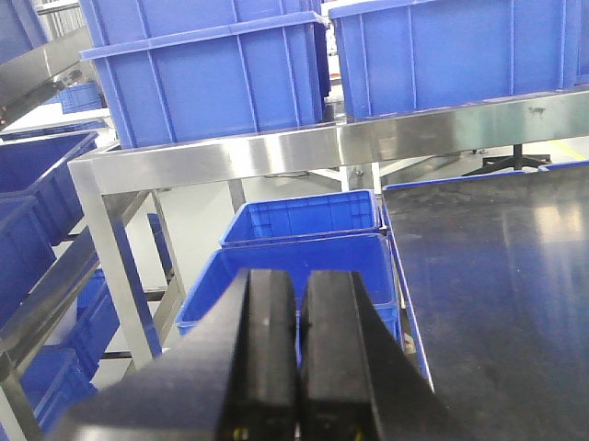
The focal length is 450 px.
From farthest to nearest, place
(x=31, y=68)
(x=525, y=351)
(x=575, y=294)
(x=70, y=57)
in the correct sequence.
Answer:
(x=70, y=57)
(x=31, y=68)
(x=575, y=294)
(x=525, y=351)

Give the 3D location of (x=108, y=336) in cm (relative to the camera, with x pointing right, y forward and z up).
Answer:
(-49.8, 128.6, -38.9)

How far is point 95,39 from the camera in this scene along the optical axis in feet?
2.178

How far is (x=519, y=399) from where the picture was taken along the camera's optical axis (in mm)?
287

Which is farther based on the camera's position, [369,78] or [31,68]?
[31,68]

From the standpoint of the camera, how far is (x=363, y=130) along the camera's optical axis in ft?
2.029

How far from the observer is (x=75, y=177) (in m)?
0.689

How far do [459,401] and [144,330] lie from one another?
23.18 inches

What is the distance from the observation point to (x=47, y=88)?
100.0 cm

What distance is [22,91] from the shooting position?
897 millimetres

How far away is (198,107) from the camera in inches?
27.09

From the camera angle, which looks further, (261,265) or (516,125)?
(261,265)

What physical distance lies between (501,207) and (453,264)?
14.8cm

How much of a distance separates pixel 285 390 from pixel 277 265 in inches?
42.21

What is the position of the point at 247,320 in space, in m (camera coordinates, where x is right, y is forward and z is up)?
(-0.008, 0.097, -0.026)

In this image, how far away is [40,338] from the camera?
3.021 feet

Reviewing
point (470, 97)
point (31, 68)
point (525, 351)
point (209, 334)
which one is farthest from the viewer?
point (31, 68)

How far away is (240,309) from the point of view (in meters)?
0.096

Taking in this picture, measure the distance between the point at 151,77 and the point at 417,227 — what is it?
1.446 feet

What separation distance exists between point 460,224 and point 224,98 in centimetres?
37.6

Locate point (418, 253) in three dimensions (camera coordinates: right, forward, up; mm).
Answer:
(139, 473, -56)

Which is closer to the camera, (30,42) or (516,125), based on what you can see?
(516,125)

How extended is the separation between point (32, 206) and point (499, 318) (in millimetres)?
973
